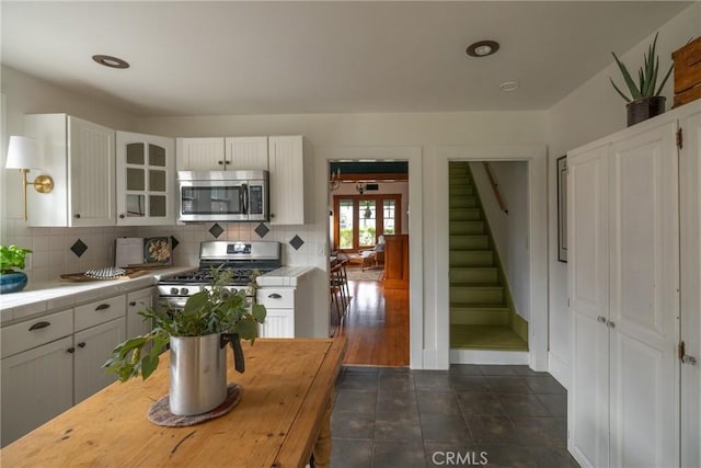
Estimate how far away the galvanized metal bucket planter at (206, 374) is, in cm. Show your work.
Edge pixels: (206, 334), (206, 412)
True span ≈ 19.1 cm
Span in pixels = 412 - 334 = 78 px
Focal length ≈ 340 px
Distance from the camera = focal length · true span / span in pixels = 340 · 19.1 / 78 = 83.3 cm
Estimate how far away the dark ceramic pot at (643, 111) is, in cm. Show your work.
Edge pixels: (626, 115), (665, 100)
True span ≈ 19.1 cm
Span in pixels = √((665 - 626)² + (115 - 100)²) = 42 px
Distance from the camera = focal length · true span / span in pixels = 340 · 19.1 / 42 = 154.6 cm
